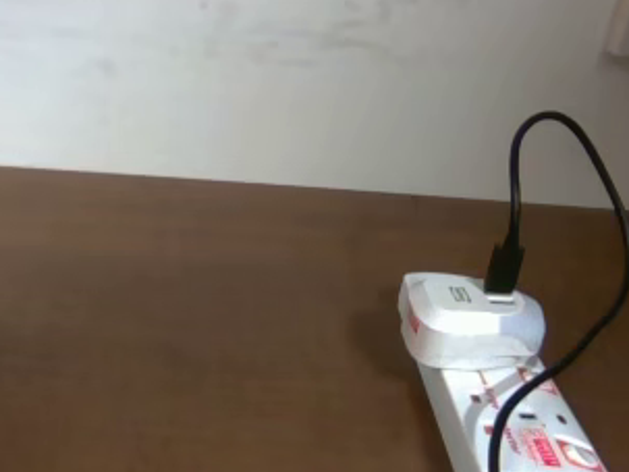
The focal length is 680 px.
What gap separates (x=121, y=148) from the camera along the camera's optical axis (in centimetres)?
59.7

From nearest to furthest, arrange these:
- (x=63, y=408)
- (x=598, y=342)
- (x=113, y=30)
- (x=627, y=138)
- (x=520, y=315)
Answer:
(x=63, y=408) → (x=520, y=315) → (x=598, y=342) → (x=113, y=30) → (x=627, y=138)

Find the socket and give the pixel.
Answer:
[493,406]

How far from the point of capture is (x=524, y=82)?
0.62 m

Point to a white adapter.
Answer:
[472,312]

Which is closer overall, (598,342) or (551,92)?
(598,342)

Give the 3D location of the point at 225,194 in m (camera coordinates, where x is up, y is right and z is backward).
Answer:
(0.037, -0.082, -0.601)

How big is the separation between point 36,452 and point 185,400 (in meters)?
0.08

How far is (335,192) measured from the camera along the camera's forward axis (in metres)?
0.63

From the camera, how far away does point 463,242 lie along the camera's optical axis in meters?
0.58

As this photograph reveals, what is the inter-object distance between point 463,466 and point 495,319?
0.08 metres

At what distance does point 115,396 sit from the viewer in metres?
0.35

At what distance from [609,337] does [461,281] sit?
0.15 m

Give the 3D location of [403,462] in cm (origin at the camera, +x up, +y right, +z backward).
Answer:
(-11.2, 4.3, -34.1)

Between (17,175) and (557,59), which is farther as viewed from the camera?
(557,59)

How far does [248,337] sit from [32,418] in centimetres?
13.9

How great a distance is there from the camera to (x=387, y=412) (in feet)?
1.22

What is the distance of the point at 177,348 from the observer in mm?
392

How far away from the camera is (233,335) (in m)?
0.41
